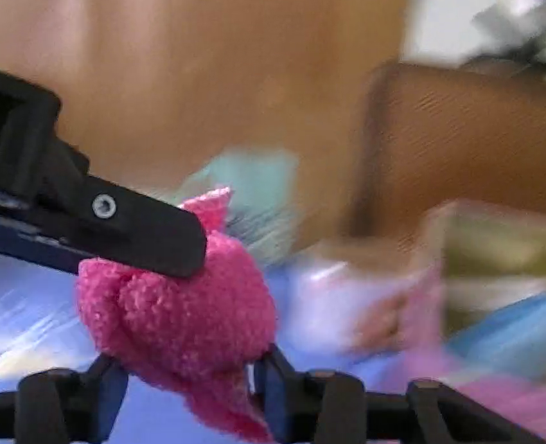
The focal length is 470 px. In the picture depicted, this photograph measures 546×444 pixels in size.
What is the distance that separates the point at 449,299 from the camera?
0.368 meters

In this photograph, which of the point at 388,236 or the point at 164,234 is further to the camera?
the point at 388,236

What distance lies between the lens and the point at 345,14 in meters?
0.522

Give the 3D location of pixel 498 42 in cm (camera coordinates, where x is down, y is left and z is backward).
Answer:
(-21.3, -28.0, -50.4)

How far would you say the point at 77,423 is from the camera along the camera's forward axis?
88mm

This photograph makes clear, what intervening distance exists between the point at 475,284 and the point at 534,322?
0.133 metres

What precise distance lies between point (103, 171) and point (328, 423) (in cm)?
60.9

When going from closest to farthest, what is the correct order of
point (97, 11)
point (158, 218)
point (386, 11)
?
point (158, 218), point (386, 11), point (97, 11)

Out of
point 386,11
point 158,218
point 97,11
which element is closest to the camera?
point 158,218

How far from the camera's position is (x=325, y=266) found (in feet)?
1.040

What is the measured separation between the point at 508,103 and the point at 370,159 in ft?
0.592

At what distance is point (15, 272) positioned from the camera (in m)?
0.373

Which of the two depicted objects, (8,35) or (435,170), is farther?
(8,35)

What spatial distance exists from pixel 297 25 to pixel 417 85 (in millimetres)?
156

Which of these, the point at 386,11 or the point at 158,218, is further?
the point at 386,11

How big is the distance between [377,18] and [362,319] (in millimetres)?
371

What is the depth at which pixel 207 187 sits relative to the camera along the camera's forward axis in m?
0.502

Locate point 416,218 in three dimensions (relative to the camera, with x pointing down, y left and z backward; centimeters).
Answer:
(-0.4, -16.6, -53.5)

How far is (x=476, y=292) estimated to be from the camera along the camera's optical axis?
0.373m

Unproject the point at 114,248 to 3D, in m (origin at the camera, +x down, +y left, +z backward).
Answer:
(0.006, 0.034, -0.100)

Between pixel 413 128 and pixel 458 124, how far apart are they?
0.053 meters

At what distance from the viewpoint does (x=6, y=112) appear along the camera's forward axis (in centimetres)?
7.0

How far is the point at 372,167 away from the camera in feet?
1.767
